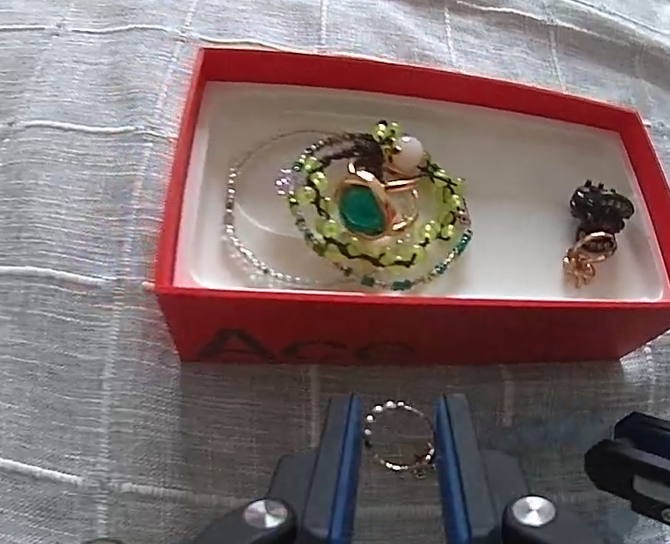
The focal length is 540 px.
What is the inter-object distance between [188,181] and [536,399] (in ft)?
0.484

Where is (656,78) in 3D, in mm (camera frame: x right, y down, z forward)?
(221, -137, 314)

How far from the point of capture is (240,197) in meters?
0.170

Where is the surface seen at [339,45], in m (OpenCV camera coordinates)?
(0.000, -0.117, 0.265)

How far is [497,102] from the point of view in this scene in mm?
197

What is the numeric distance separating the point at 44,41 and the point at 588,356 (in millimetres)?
299

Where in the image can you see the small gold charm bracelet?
(399, 439)

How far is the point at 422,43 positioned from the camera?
0.276 metres

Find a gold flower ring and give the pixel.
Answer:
[582, 268]

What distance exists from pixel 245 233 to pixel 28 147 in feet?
0.398

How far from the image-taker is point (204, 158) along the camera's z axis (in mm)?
171

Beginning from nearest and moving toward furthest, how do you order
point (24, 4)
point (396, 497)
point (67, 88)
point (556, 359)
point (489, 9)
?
point (396, 497) → point (556, 359) → point (67, 88) → point (24, 4) → point (489, 9)

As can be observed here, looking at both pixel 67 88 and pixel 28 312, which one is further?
pixel 67 88

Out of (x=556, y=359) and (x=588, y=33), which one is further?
(x=588, y=33)

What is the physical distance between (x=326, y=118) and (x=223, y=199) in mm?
48

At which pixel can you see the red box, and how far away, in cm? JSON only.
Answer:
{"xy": [418, 327], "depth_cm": 15.8}

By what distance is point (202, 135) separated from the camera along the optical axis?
0.173m

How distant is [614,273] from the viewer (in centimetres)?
18.2

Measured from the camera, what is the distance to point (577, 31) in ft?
0.999

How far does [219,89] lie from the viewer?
18.2 cm

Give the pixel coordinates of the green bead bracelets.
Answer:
[375, 223]
